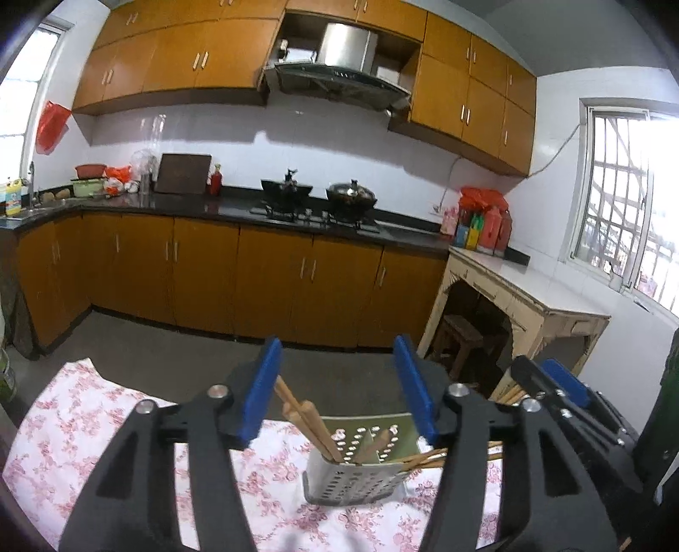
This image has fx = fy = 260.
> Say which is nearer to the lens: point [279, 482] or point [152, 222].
Point [279, 482].
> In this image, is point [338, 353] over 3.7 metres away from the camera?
No.
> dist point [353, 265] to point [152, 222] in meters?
1.14 metres.
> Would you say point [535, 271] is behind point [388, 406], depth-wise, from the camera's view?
Yes.
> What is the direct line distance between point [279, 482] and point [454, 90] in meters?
2.00 metres.
